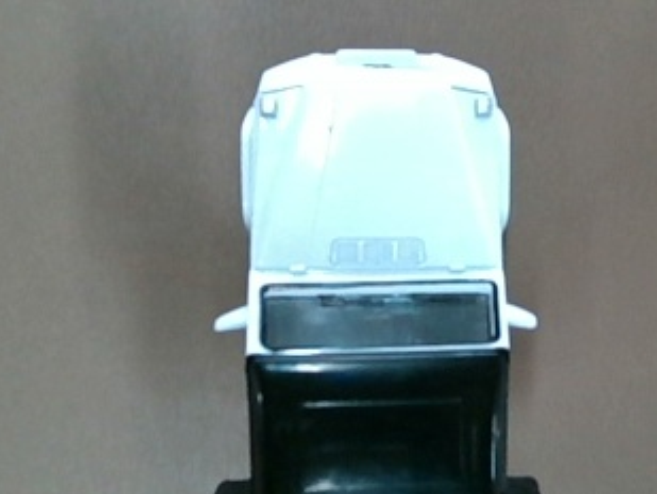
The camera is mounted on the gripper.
Camera-to-spot at pixel (619, 128) range?
Answer: approximately 6.9 inches
Checking: how far is the spot at pixel (434, 420) from my camera right now?
Answer: approximately 5.5 inches
Camera-to-spot at pixel (394, 124) range?
Answer: approximately 5.9 inches
Not the pixel distance, the real one: how far is the spot at pixel (532, 5) from the spot at pixel (415, 111)?
Answer: approximately 1.8 inches
